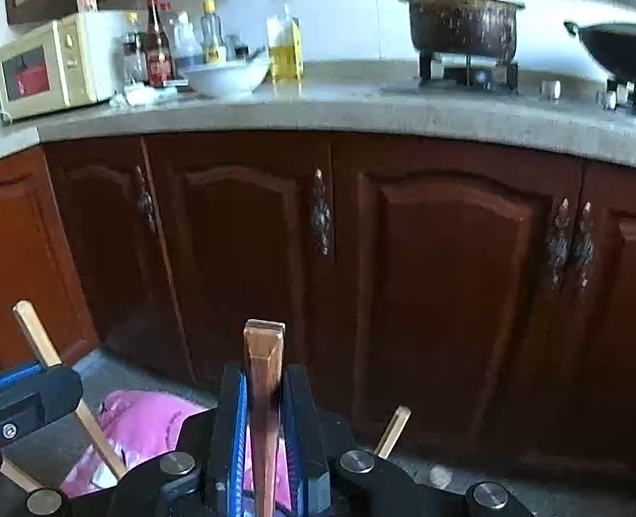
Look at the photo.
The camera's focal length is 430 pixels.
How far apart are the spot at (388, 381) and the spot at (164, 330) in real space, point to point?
About 58.8 cm
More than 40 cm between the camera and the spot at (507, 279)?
Yes
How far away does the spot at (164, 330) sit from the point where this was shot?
About 106.0 cm
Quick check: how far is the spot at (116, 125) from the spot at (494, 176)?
About 72.8 cm
